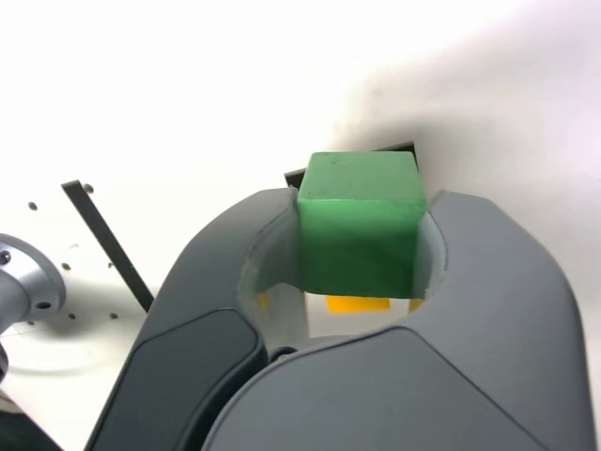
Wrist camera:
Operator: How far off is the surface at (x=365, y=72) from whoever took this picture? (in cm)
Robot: 24.0 cm
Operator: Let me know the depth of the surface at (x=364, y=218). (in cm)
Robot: 10.4 cm
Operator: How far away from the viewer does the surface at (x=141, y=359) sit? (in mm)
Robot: 68 mm
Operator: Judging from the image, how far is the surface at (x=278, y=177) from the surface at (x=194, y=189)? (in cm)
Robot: 7.1 cm
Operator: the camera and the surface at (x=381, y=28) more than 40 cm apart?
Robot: no
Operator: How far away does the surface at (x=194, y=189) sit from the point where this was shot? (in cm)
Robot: 29.8 cm
